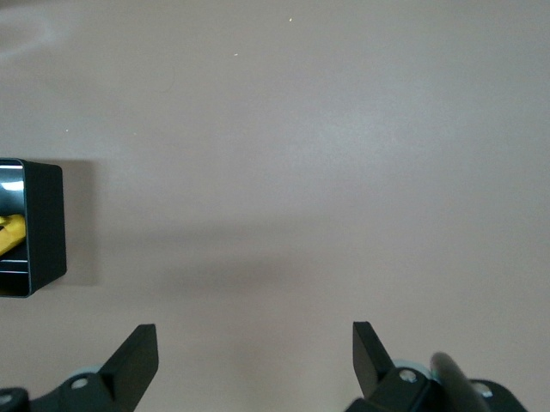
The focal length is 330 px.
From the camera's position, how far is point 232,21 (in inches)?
23.38

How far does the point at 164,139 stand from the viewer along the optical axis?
2.062 feet

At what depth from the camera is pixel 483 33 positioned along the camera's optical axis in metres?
0.560

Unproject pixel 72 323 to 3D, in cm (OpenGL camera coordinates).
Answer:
(-42.8, -24.3, -68.9)

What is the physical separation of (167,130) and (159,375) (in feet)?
1.634

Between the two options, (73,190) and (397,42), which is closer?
(397,42)

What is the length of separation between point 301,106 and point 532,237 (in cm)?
47.6

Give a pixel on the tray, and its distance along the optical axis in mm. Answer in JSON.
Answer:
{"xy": [45, 227], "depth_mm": 597}

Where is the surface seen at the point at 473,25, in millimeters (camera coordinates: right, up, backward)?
(334, 310, -560)

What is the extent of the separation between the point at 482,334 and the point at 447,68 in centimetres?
49.0

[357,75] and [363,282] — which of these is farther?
[363,282]

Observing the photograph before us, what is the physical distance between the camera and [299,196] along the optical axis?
61.8 cm

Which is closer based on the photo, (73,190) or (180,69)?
(180,69)

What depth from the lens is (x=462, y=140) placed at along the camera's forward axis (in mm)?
582

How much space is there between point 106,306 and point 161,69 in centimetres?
48.5

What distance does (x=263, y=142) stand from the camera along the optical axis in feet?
2.011

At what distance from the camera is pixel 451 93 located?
0.575 metres

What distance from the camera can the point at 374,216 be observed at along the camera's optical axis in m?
0.610
